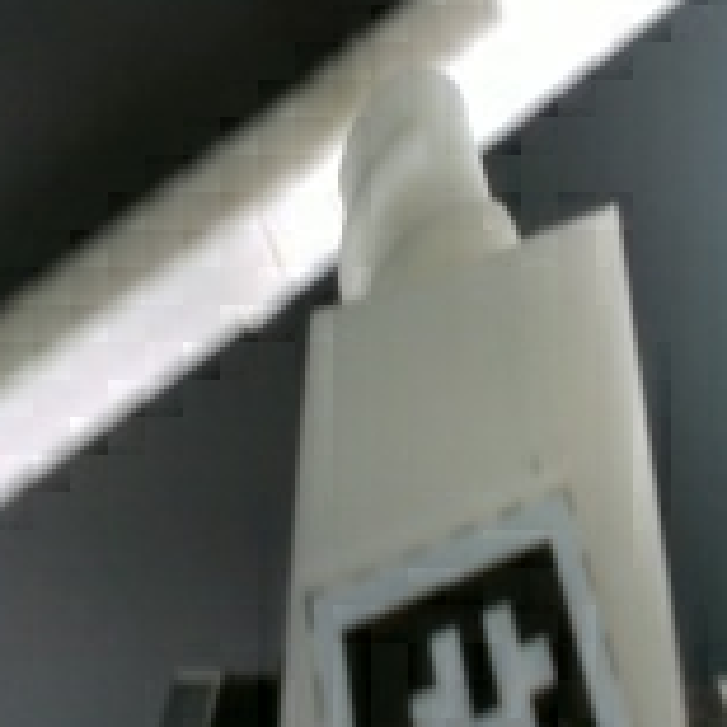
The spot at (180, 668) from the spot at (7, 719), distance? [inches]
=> about 2.8 in
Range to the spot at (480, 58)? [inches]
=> about 8.2 in
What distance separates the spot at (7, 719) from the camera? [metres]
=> about 0.324 m
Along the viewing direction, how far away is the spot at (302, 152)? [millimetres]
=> about 218 mm
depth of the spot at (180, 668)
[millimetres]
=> about 322 mm
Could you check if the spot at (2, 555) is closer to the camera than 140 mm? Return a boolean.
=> false
